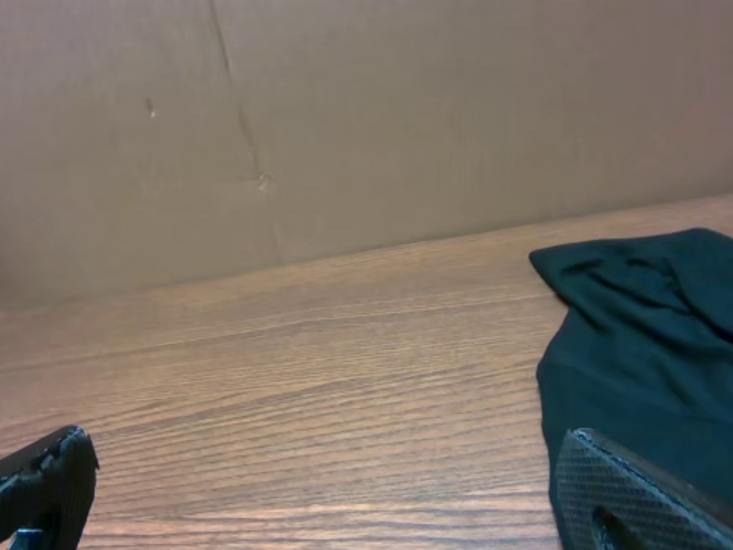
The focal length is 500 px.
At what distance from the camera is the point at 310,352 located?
0.457 m

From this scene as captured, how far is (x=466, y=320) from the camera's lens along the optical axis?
0.463m

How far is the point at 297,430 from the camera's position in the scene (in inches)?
14.49

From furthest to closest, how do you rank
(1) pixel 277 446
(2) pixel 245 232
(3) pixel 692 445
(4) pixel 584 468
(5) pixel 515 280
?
(2) pixel 245 232 → (5) pixel 515 280 → (1) pixel 277 446 → (3) pixel 692 445 → (4) pixel 584 468

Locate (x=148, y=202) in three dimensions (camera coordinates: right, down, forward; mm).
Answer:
(-273, -91, 599)

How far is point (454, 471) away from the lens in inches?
12.35

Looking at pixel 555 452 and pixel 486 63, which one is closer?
pixel 555 452

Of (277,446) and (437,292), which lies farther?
(437,292)

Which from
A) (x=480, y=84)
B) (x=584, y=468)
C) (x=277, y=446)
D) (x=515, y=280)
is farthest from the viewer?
(x=480, y=84)

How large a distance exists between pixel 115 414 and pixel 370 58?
433 mm

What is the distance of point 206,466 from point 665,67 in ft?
1.967

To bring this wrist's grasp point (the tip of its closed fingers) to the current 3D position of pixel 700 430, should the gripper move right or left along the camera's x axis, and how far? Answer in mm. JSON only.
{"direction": "right", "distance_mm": 202}

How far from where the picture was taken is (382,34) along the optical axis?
517 millimetres

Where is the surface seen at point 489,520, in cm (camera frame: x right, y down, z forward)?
(6.8, 13.6, 28.1)

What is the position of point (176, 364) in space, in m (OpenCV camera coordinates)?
(-0.188, 0.088, 0.475)

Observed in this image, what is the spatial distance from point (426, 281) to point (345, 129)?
196 mm

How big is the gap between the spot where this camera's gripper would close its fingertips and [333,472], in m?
0.251

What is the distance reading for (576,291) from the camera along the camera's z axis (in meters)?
0.453

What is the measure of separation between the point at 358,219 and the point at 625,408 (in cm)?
37.4

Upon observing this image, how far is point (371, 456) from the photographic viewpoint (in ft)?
1.098

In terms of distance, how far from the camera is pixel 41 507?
74 millimetres

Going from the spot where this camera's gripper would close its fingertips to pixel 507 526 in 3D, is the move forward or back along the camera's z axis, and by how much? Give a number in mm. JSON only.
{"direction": "forward", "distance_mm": 181}

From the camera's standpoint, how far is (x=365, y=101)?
551mm

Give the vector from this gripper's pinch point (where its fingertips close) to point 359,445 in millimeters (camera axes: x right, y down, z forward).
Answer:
(3, 84, 250)

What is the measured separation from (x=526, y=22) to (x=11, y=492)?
581mm

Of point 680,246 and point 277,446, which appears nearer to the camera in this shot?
point 277,446

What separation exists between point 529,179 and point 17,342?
0.657 metres
